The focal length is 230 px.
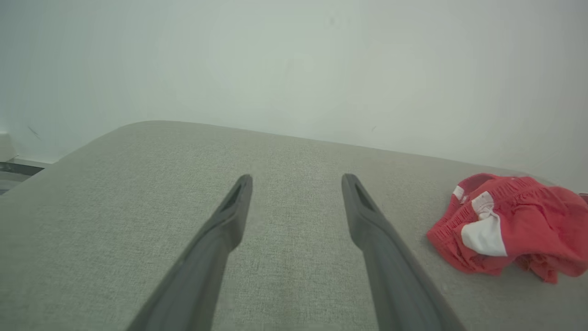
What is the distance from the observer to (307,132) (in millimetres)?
656

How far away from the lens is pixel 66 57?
0.557 meters

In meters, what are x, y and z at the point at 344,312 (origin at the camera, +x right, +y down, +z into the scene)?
(0.043, 0.115, 0.186)

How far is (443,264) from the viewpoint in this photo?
236 mm

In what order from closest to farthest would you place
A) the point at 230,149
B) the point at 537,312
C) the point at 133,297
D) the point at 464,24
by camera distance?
the point at 133,297, the point at 537,312, the point at 230,149, the point at 464,24

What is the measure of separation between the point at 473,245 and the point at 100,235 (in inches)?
14.34

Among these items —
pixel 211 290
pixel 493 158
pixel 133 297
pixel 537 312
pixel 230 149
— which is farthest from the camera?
pixel 493 158

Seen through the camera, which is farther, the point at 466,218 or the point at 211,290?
the point at 466,218

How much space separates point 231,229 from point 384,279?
5.4cm

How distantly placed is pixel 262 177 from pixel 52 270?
0.227 metres

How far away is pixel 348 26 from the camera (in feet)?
1.723

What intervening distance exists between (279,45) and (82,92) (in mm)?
569

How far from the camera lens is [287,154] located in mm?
386

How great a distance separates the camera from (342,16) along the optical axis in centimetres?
51.6

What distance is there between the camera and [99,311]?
16.2cm

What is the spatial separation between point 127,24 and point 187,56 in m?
0.156

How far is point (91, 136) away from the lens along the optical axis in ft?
2.187

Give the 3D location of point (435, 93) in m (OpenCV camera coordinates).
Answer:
(0.386, -0.225, 0.596)

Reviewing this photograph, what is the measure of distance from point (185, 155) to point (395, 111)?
552mm

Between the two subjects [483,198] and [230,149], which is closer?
[483,198]

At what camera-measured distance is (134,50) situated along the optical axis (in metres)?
0.553

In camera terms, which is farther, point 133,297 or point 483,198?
point 483,198

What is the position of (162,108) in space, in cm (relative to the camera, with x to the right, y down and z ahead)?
(-37.1, -19.0, 62.5)
